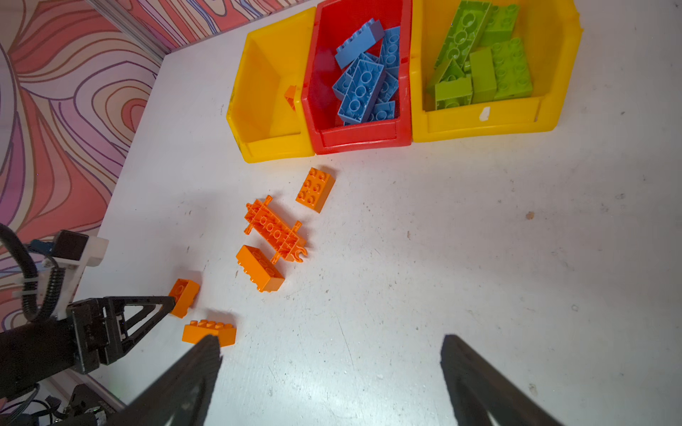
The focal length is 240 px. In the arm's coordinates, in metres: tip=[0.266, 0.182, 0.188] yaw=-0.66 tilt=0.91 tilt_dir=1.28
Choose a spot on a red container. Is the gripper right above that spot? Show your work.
Red container: pixel (342, 16)
Where the gripper would land: (397, 322)
Offset right in the picture ~ -0.023 m
Offset up in the picture ~ 0.352 m
Picture right, in the arm's axes = (cos(yaw), sin(yaw)) = (cos(-0.66), sin(-0.66)) = (0.790, -0.613)
Picture up, in the arm's axes = (-sin(yaw), cos(yaw)) = (0.613, 0.790)
Move = offset right * picture right + offset up * picture up = -0.023 * (0.790, -0.613) + 0.352 * (0.613, 0.790) = (0.198, 0.292) m
Goal = tip + move = (0.266, 0.182) + (0.198, 0.292) = (0.464, 0.474) m
Length of the move = sqrt(0.198**2 + 0.292**2) = 0.353 m
Lined up (within 0.02 m)? 0.353 >= 0.02, so no
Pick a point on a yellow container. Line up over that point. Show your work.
Yellow container: pixel (268, 127)
Where the gripper would land: (397, 322)
Offset right in the picture ~ -0.177 m
Offset up in the picture ~ 0.278 m
Picture right, in the arm's axes = (cos(yaw), sin(yaw)) = (cos(-0.66), sin(-0.66)) = (0.790, -0.613)
Picture up, in the arm's axes = (-sin(yaw), cos(yaw)) = (0.613, 0.790)
Move = offset right * picture right + offset up * picture up = -0.177 * (0.790, -0.613) + 0.278 * (0.613, 0.790) = (0.031, 0.328) m
Goal = tip + move = (0.266, 0.182) + (0.031, 0.328) = (0.297, 0.510) m
Length of the move = sqrt(0.031**2 + 0.328**2) = 0.329 m
Already lined up (within 0.02 m)? 0.329 >= 0.02, so no
